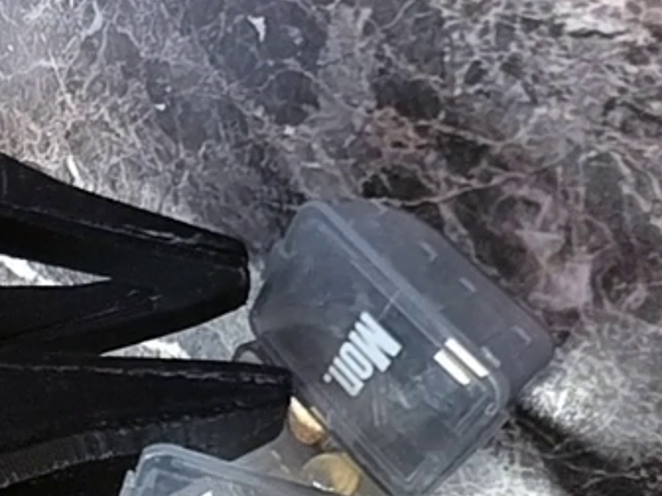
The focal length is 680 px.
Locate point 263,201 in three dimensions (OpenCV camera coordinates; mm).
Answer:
(-13, -9, 130)

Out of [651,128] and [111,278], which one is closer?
[651,128]

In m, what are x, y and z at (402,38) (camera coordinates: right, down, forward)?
(0.011, -0.033, 0.104)

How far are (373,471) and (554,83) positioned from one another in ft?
0.200

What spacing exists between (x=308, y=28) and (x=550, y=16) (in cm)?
4.5

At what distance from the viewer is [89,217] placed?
3.94 inches

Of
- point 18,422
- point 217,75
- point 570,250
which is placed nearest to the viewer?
point 18,422

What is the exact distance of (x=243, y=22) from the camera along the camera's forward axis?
0.125 metres

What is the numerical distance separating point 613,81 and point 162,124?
0.325 ft

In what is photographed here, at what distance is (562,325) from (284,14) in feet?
0.238

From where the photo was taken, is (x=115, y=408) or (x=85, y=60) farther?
(x=85, y=60)

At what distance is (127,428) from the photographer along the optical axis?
80mm

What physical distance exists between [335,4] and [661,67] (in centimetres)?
5.6

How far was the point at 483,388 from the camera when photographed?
0.080 meters

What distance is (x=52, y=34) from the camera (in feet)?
0.572

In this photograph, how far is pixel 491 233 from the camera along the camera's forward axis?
0.329 ft

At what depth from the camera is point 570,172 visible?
0.296ft

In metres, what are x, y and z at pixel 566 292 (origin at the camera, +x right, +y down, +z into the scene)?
(0.034, 0.007, 0.094)

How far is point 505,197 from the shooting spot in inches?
3.85

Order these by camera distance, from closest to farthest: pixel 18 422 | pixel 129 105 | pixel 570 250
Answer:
pixel 18 422
pixel 570 250
pixel 129 105

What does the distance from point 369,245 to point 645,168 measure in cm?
3.9

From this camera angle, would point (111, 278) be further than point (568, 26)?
Yes

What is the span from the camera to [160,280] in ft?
0.372
